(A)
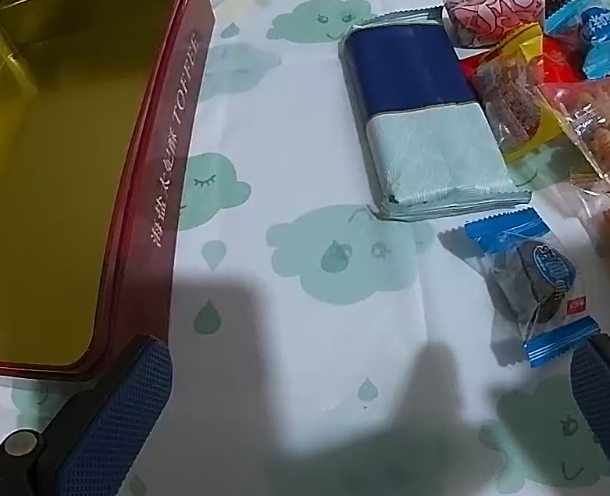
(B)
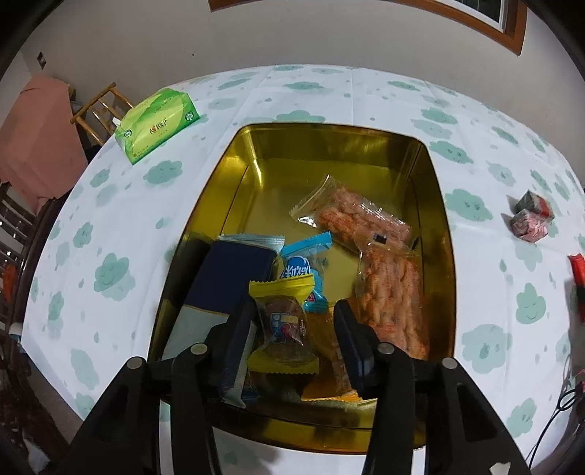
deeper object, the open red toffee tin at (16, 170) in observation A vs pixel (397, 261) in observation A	the open red toffee tin at (16, 170) in observation A
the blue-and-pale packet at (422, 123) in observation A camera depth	20.0 cm
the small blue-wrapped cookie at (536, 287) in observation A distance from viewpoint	15.9 cm
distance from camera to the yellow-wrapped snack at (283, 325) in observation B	11.6 cm
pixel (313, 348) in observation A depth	18.3 cm
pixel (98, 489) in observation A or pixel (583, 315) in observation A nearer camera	pixel (98, 489) in observation A
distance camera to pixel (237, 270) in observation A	20.1 cm
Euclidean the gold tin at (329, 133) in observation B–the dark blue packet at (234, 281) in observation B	15.3 cm
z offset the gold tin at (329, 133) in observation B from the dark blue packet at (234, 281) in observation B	4.0 cm
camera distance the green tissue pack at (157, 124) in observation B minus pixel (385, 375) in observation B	19.4 cm
